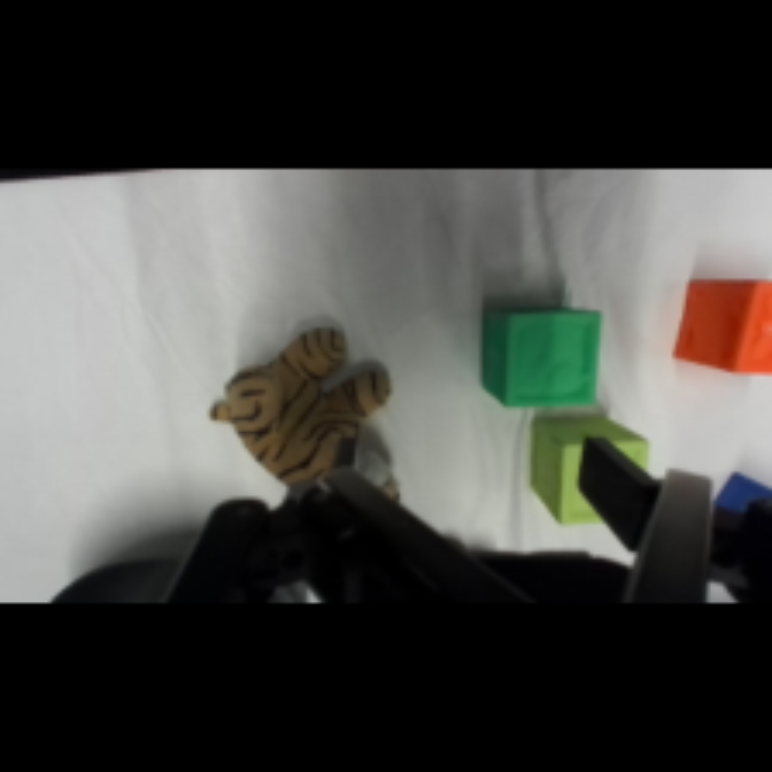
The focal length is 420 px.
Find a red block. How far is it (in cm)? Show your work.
Pixel: (728, 322)
Endpoints: (722, 280), (722, 367)
Size in the image = 367 - 280 = 87 px
Physical size ≈ 5.5 cm
Distance = focal length * physical size / size in the image = 420 * 5.5 / 87 = 26.6 cm
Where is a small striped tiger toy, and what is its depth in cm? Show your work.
Pixel: (301, 411)
Endpoints: (255, 456), (347, 344)
Size in the image = sqrt((347 - 255)^2 + (456 - 344)^2) = 145 px
Physical size ≈ 9.2 cm
Distance = focal length * physical size / size in the image = 420 * 9.2 / 145 = 26.6 cm
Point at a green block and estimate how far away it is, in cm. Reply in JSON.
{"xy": [542, 353], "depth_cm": 24.7}
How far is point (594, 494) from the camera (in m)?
0.141
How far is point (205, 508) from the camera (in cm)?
31.1
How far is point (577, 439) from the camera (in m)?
0.272
